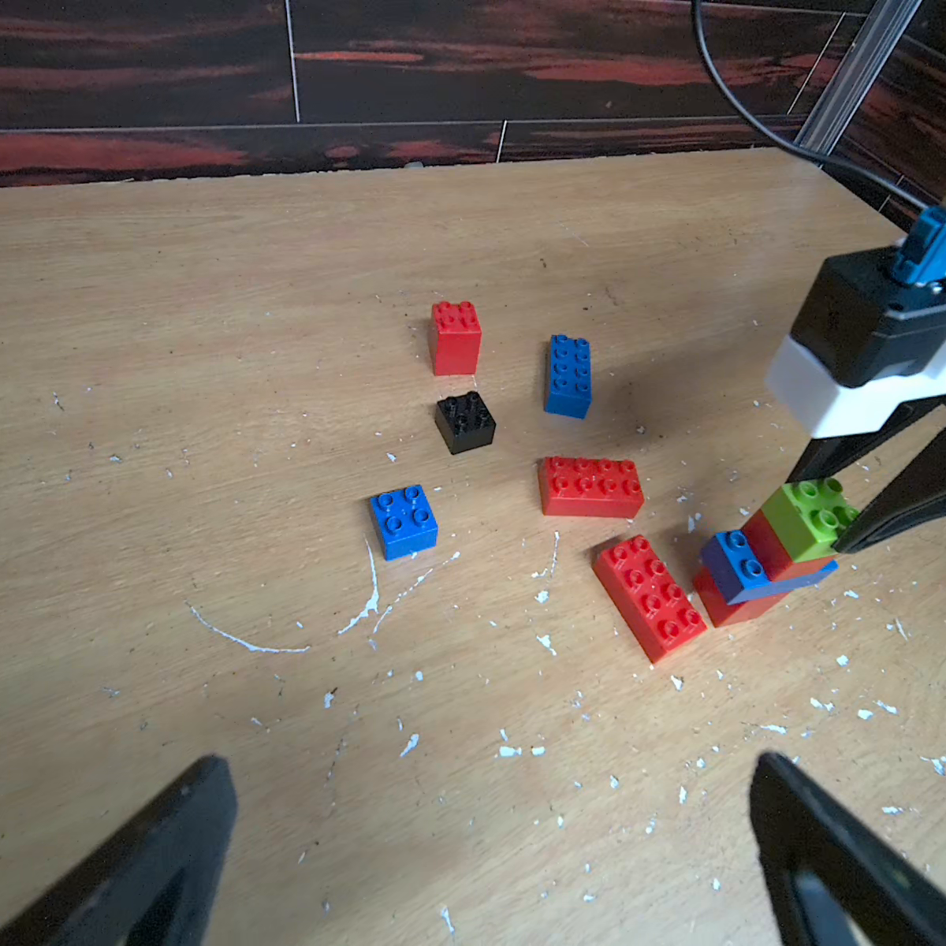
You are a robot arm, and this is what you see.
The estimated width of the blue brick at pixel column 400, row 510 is three centimetres.
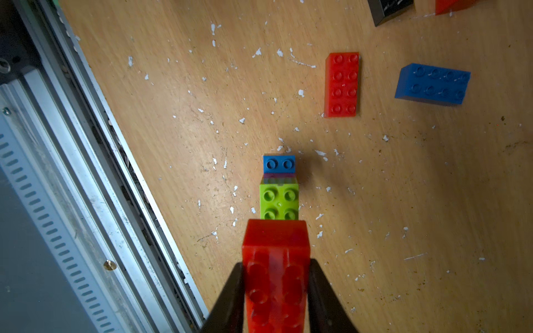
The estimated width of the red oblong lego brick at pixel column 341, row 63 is three centimetres.
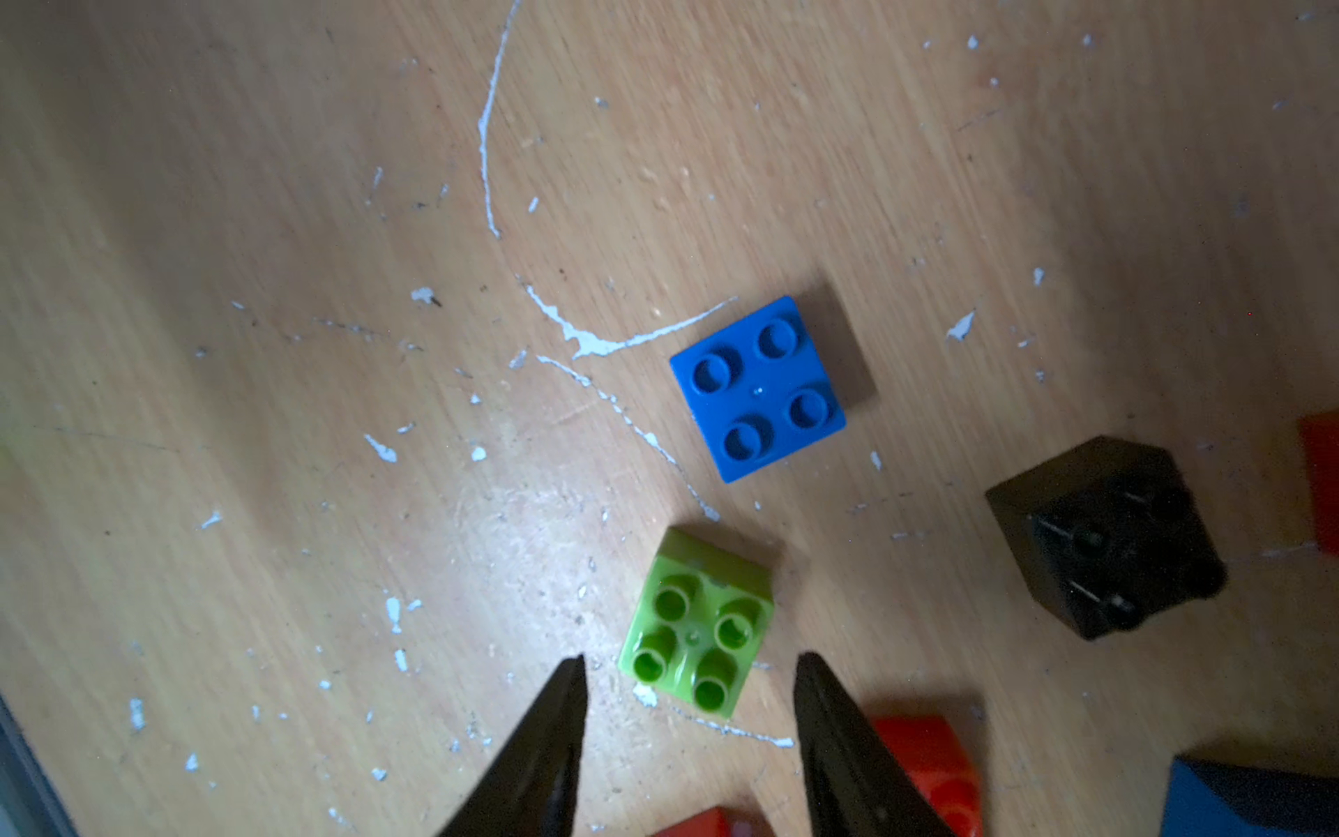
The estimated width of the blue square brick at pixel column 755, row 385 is three centimetres.
